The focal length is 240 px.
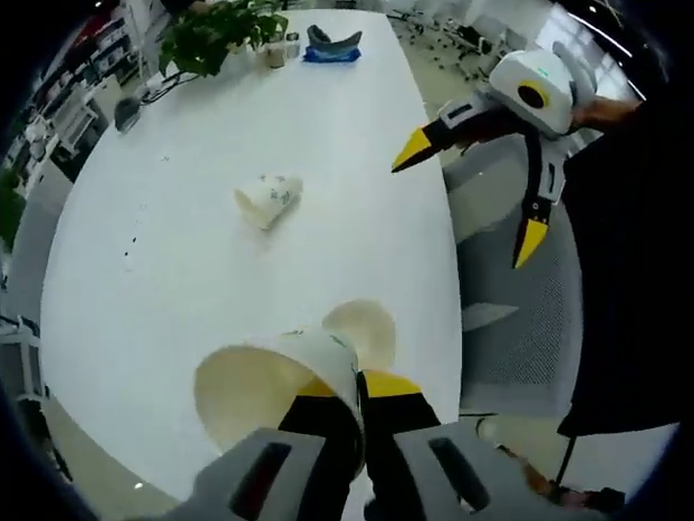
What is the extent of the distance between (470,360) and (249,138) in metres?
0.568

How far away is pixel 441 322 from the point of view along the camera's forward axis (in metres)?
0.319

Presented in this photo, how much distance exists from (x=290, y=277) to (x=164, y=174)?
1.251 ft

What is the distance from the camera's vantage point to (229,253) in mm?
329

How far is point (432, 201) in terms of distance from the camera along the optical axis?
1.254 ft

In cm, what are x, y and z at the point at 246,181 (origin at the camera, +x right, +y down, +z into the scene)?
(-17.7, -13.8, 37.1)

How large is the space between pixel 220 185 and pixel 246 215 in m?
0.096

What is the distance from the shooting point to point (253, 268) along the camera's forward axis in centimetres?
32.5

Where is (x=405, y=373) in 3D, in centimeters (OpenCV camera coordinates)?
(8.0, 15.6, 29.4)

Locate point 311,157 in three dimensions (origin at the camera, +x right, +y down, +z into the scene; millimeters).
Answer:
(-64, -184, 395)

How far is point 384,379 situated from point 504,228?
333 millimetres

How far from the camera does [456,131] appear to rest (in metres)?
0.175

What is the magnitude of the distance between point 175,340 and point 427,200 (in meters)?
0.475

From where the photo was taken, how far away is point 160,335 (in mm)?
278

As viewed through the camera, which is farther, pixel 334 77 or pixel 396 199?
pixel 334 77

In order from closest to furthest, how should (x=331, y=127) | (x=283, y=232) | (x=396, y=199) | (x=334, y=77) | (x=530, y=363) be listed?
(x=530, y=363), (x=283, y=232), (x=396, y=199), (x=331, y=127), (x=334, y=77)

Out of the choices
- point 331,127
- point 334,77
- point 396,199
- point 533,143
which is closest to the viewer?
point 533,143

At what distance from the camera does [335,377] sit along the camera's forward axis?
7.7cm

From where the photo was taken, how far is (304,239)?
344 millimetres

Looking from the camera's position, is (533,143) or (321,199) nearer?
(533,143)

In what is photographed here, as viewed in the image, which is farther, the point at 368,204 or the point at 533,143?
the point at 368,204

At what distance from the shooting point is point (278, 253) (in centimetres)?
33.4

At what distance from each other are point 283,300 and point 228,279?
3.65 inches
